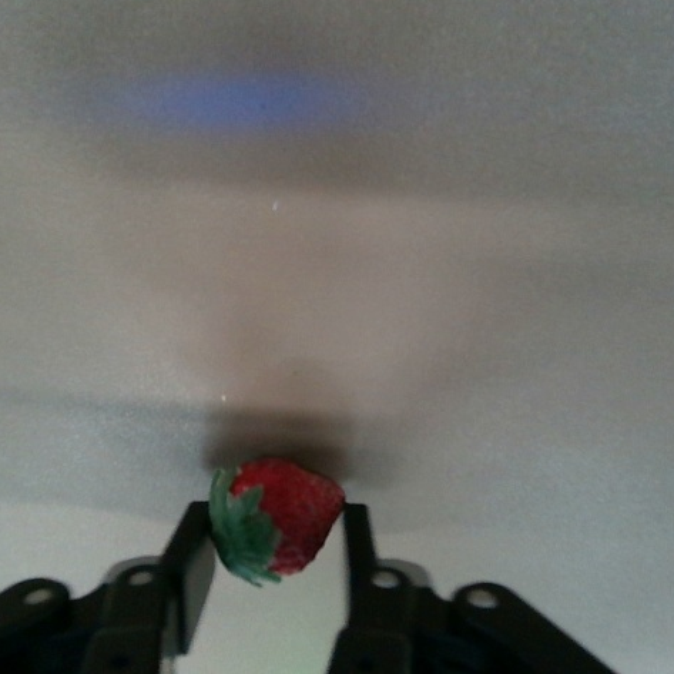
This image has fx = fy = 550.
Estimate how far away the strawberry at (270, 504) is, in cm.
13.1
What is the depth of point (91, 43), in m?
0.090
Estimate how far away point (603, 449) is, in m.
0.145
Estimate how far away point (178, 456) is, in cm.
15.0
